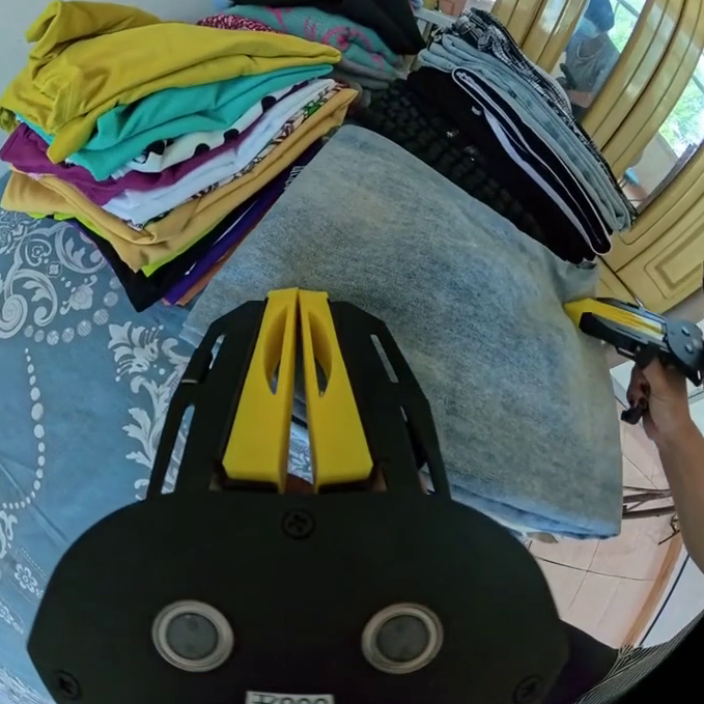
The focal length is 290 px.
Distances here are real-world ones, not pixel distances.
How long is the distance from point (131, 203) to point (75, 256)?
279 millimetres

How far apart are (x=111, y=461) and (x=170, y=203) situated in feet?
1.030

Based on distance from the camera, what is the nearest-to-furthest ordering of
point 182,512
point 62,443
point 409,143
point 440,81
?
point 182,512 → point 62,443 → point 440,81 → point 409,143

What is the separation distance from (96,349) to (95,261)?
152mm

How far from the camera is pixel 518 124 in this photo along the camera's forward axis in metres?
0.368

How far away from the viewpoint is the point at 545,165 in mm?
392

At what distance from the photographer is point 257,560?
0.046 meters

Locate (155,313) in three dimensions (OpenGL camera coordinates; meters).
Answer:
(-0.263, 0.045, -0.330)

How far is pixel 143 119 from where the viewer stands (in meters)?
0.143

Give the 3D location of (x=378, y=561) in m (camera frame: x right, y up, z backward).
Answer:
(0.007, -0.041, -0.050)

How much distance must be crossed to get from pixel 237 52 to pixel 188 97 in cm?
7.7

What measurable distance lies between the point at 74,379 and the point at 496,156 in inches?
30.35

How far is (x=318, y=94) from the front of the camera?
30.1 centimetres

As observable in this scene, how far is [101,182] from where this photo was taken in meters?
0.172

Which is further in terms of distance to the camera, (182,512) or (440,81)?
(440,81)

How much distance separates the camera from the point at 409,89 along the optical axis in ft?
1.441

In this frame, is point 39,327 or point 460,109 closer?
point 39,327

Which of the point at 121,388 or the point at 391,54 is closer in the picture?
the point at 121,388

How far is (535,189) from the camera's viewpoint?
426mm

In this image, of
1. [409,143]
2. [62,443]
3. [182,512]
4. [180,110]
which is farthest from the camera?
[409,143]

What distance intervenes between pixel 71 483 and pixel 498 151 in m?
0.841

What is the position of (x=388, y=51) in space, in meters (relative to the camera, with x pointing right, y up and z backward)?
(0.142, 0.772, -0.504)

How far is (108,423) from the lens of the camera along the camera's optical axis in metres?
0.277
